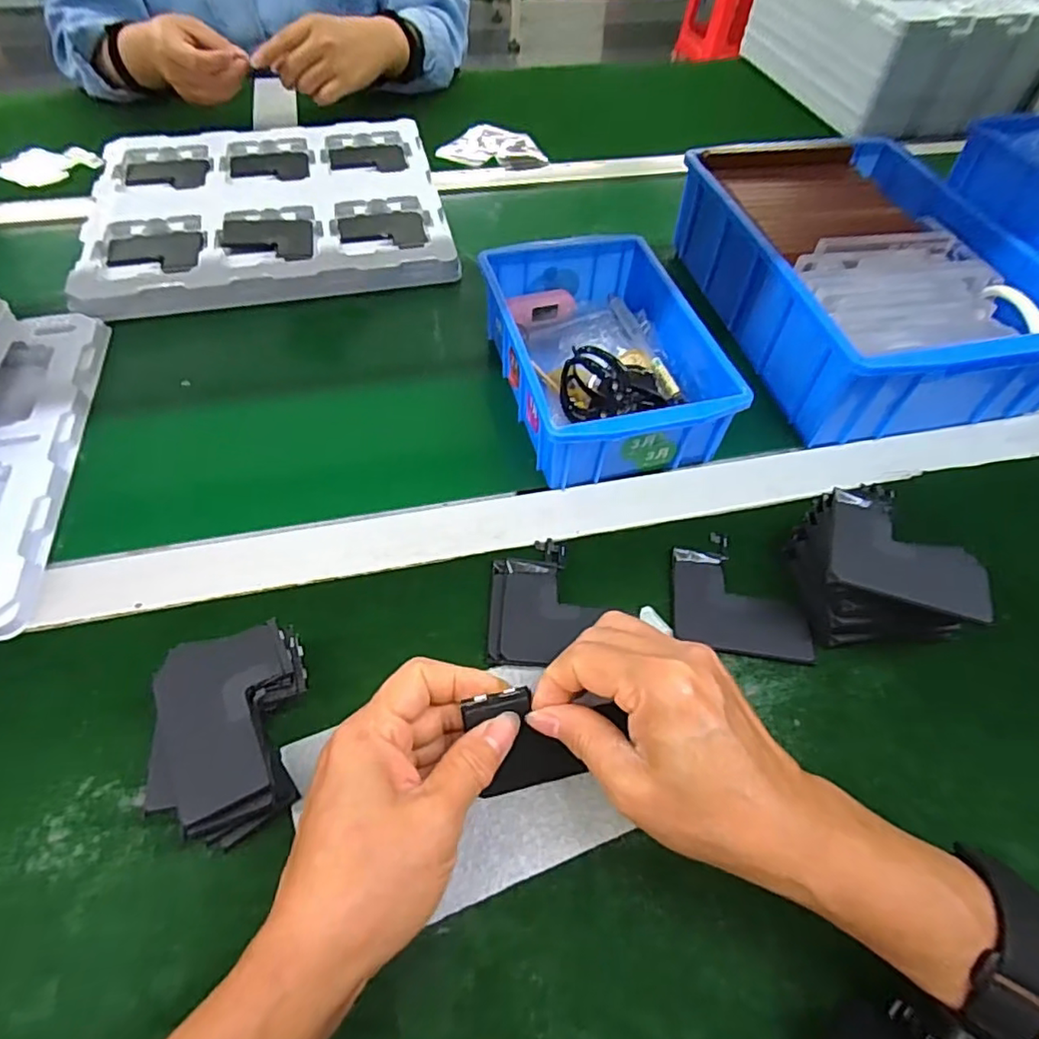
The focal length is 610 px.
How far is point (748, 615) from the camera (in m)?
0.356
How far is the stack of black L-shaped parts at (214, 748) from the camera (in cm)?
28.8
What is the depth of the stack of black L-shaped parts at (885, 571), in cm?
34.3
